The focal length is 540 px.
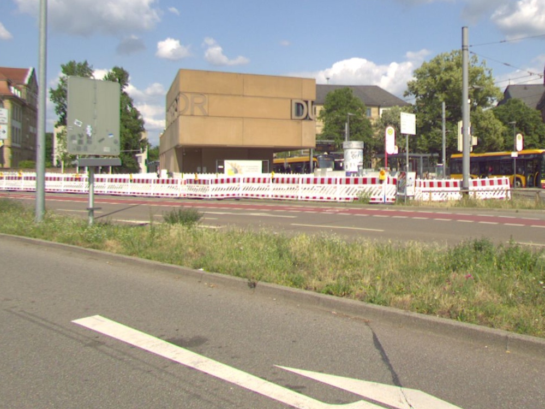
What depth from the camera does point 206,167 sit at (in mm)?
39295

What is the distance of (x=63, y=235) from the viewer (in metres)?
10.8

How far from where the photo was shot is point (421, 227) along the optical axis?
1325 cm

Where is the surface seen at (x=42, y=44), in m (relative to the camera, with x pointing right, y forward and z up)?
(-5.50, 13.82, 3.77)

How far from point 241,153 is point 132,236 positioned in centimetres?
2923

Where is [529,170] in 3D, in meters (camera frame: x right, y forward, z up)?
(18.87, 37.89, 2.34)

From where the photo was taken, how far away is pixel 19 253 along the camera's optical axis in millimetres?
10015

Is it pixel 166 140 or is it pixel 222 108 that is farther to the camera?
pixel 166 140

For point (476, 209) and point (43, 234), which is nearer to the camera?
point (43, 234)

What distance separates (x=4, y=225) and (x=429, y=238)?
960 centimetres

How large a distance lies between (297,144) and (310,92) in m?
3.66

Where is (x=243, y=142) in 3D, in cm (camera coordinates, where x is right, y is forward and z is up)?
(-190, 3623, 396)

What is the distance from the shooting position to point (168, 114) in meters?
45.4

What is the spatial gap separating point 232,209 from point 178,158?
1886cm

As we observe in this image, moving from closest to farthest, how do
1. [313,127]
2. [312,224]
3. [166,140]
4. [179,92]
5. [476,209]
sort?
[312,224] < [476,209] < [179,92] < [313,127] < [166,140]

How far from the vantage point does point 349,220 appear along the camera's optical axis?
51.3 feet

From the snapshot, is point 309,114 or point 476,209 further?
point 309,114

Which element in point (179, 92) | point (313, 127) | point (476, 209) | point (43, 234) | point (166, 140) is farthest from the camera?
point (166, 140)

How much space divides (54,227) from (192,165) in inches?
1056

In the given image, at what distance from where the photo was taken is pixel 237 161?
39.8 m

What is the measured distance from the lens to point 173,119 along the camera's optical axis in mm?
39138

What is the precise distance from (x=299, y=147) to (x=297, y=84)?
14.0 feet

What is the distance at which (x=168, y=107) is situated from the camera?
144 feet
